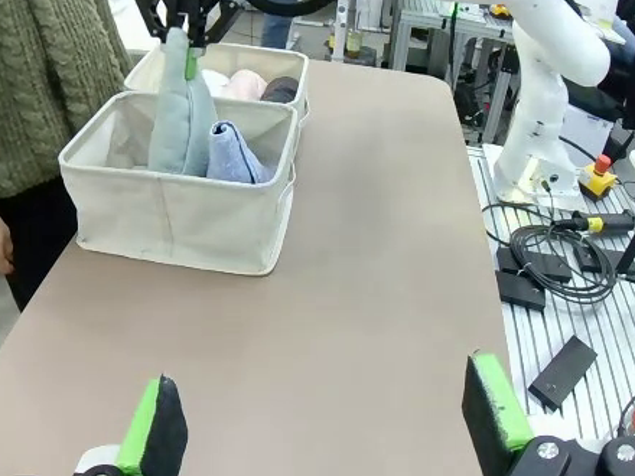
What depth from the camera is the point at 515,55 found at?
2.495 metres

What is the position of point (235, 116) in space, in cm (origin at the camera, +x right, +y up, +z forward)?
(-11.9, 18.1, 75.3)

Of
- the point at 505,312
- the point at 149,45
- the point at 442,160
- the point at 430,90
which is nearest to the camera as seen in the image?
the point at 505,312

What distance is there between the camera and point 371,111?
105.2 cm

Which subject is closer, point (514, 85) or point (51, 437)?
point (51, 437)

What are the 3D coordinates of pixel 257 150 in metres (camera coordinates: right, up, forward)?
(-0.090, 0.132, 0.780)

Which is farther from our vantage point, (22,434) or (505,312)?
(505,312)

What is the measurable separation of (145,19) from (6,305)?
1.477 m

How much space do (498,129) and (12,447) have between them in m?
2.782

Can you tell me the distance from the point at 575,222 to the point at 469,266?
1.463 feet

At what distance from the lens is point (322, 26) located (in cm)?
410.9

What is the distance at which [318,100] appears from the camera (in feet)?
3.498

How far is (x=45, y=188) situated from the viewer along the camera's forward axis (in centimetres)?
72.9

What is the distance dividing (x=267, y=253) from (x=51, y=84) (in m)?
0.411

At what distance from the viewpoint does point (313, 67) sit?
1.203 metres

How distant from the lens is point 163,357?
55.4 centimetres

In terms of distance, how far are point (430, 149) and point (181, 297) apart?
0.564 metres

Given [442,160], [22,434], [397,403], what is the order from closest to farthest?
[22,434]
[397,403]
[442,160]

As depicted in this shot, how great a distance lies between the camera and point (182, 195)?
1.924ft

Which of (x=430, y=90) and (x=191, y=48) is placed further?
(x=430, y=90)

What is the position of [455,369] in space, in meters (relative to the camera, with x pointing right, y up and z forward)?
(0.162, -0.153, 0.585)

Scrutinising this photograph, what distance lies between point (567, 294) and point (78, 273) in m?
0.803

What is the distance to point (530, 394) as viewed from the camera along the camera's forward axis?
2.403 ft
